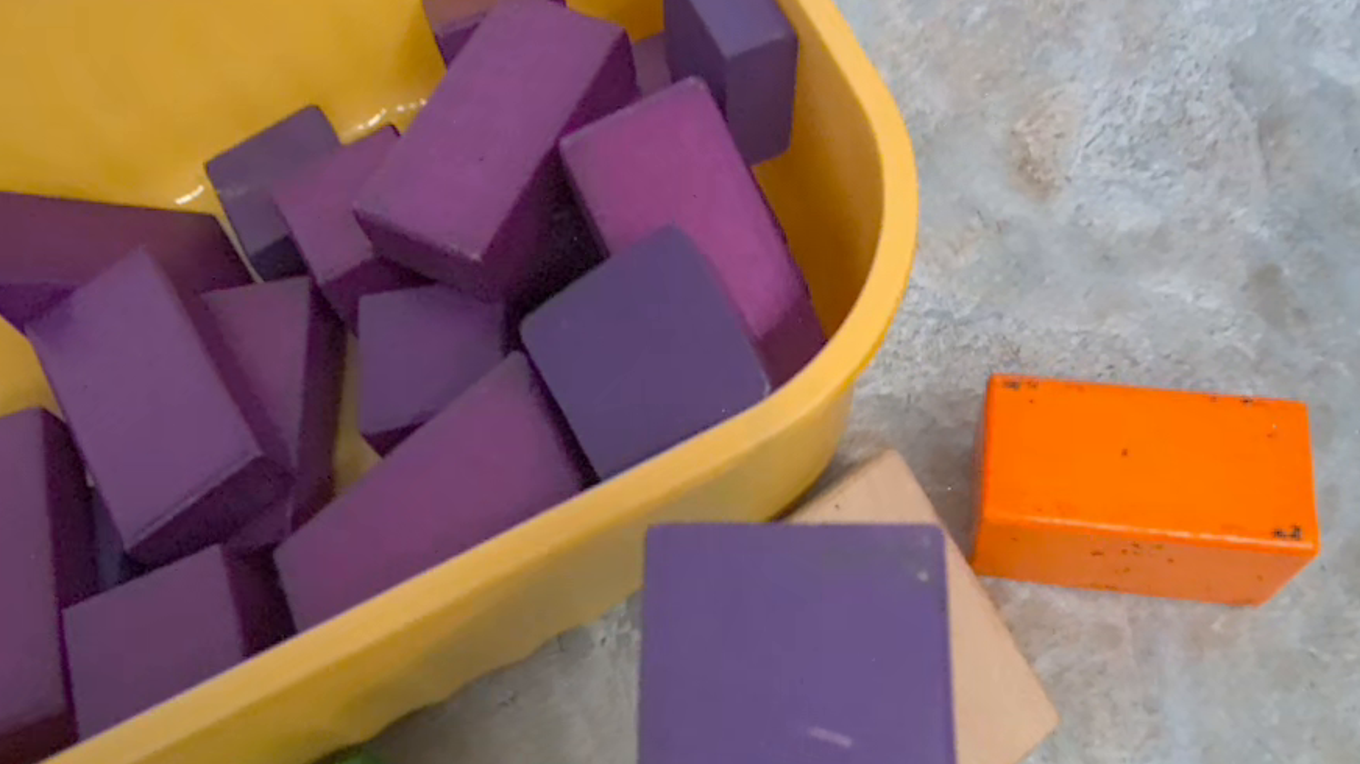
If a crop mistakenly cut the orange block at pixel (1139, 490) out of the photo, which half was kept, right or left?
left
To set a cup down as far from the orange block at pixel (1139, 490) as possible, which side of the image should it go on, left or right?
left
